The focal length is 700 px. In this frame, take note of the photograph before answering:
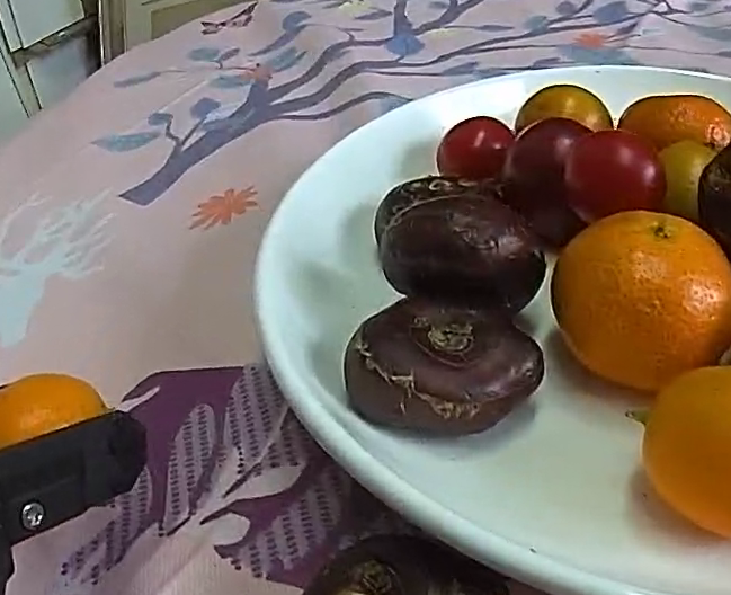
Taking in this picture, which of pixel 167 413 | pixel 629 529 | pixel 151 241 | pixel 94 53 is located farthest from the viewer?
pixel 94 53

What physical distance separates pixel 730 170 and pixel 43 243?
0.288 meters

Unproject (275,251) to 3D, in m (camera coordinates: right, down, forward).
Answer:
(-0.025, -0.013, 0.195)

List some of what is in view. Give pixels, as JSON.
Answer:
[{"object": "smooth oval white plate", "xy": [552, 545]}]

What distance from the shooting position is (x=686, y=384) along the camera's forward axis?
0.418 feet

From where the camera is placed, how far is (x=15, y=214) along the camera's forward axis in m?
0.348

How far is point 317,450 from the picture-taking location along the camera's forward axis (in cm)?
18.0

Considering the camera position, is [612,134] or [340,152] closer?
[612,134]

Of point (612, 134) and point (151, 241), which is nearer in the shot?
point (612, 134)

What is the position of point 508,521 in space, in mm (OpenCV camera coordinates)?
(30, 47, 140)

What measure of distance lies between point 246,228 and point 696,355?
0.186 meters

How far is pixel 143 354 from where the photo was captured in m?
0.229

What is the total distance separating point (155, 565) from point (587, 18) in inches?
18.22

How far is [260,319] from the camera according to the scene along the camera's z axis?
0.169 metres

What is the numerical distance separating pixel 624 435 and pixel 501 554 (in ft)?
0.211

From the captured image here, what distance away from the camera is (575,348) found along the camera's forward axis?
0.536 feet

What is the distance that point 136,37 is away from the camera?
1357mm

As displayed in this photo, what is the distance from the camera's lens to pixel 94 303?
26.1 cm
